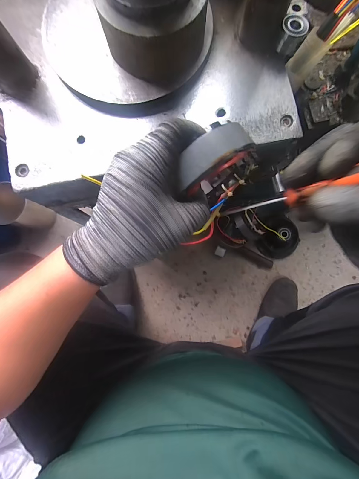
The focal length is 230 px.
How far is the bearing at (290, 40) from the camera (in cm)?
36.0
